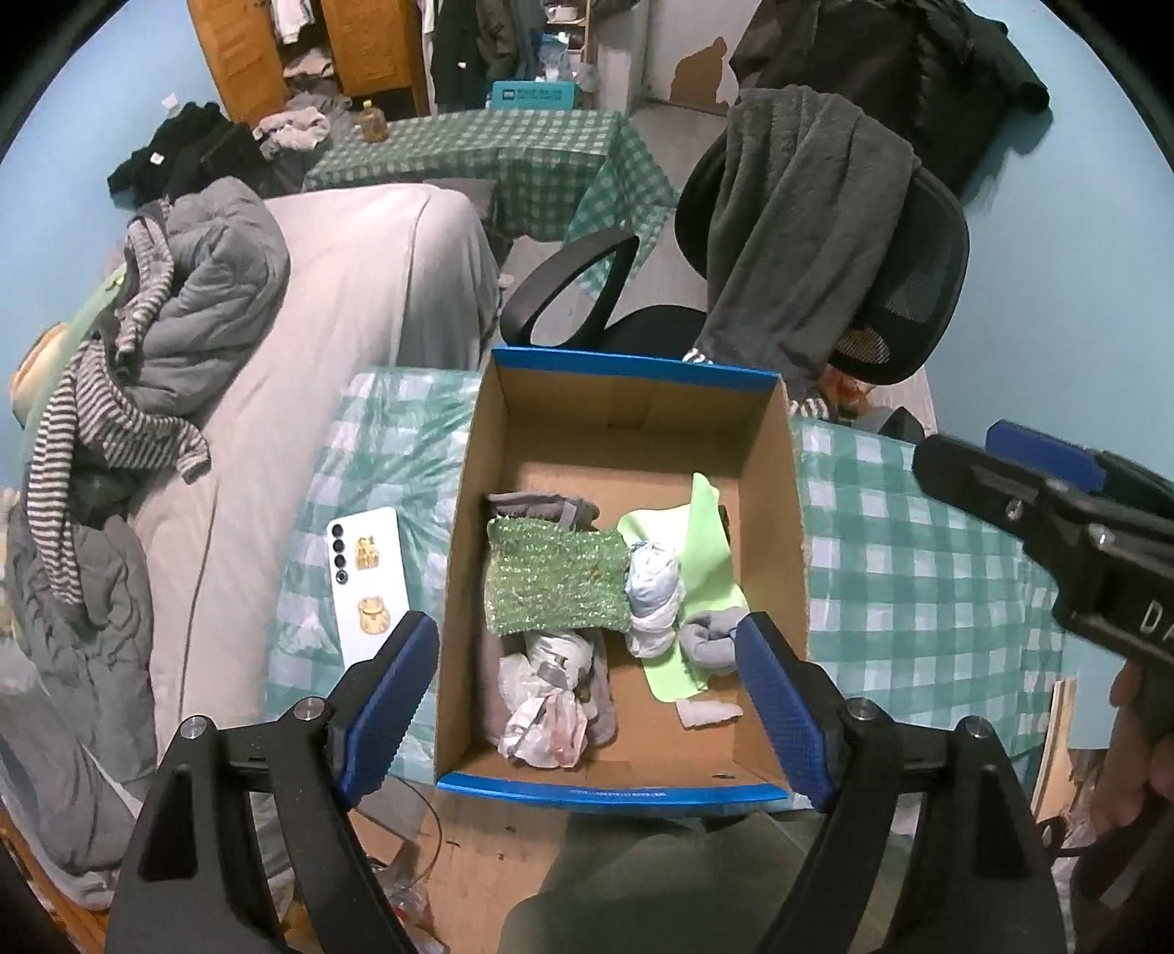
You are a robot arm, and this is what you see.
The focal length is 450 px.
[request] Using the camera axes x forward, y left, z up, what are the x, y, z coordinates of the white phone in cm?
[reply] (36.2, 19.2, -8.2)
